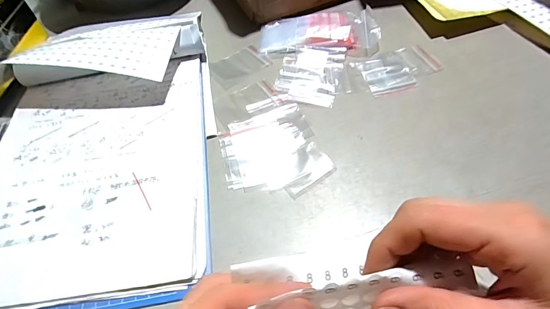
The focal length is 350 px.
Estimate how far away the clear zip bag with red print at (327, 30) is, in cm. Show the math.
Edges: (260, 34), (381, 34)
Physical size ≈ 15.0 cm
Apparent size = 381 - 260 = 121 px
Distance from the camera = focal length * physical size / apparent size = 350 * 15.0 / 121 = 43.4 cm
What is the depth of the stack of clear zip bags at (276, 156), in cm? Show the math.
Edges: (227, 187), (324, 152)
Physical size ≈ 9.8 cm
Apparent size = sqrt((324 - 227)^2 + (187 - 152)^2) = 103 px
Distance from the camera = focal length * physical size / apparent size = 350 * 9.8 / 103 = 33.3 cm
